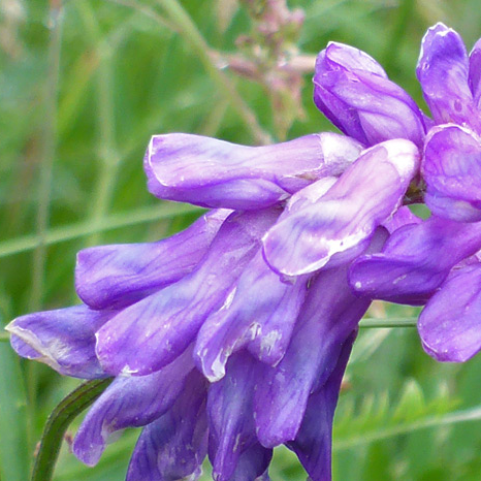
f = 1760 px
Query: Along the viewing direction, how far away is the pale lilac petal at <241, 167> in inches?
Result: 4.2
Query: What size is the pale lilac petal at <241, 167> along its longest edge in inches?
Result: 0.5
